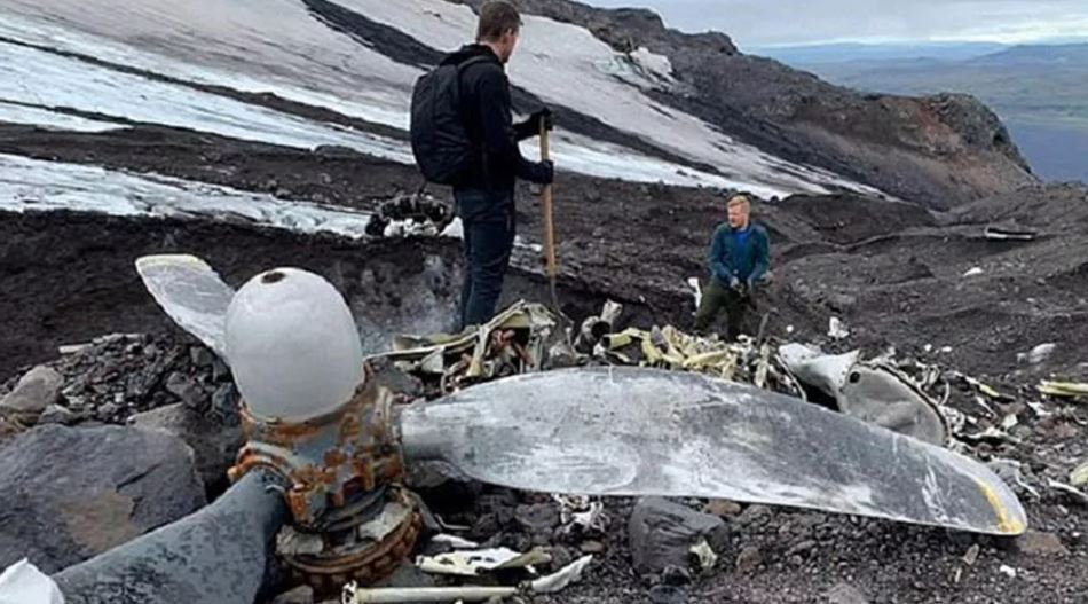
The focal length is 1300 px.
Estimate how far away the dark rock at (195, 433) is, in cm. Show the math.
Edge pixels: (137, 413), (222, 479)
Actual size ≈ 36.2 cm
Apparent size = √((222 − 137)² + (479 − 413)²) = 108 px
Depth = focal length × actual size ÷ apparent size = 1300 × 36.2 ÷ 108 = 435.7 cm
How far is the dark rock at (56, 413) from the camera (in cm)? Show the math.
Edge pixels: (39, 416), (80, 418)
Actual size ≈ 15.2 cm
Apparent size = √((80 − 39)² + (418 − 416)²) = 41 px
Depth = focal length × actual size ÷ apparent size = 1300 × 15.2 ÷ 41 = 482.0 cm
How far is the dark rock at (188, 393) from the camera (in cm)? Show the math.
Edge pixels: (167, 375), (206, 405)
Actual size ≈ 17.5 cm
Apparent size = √((206 − 167)² + (405 − 375)²) = 49 px
Depth = focal length × actual size ÷ apparent size = 1300 × 17.5 ÷ 49 = 464.3 cm
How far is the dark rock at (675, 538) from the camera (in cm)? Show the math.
Edge pixels: (628, 535), (730, 535)
Actual size ≈ 29.8 cm
Apparent size = 730 − 628 = 102 px
Depth = focal length × actual size ÷ apparent size = 1300 × 29.8 ÷ 102 = 379.8 cm
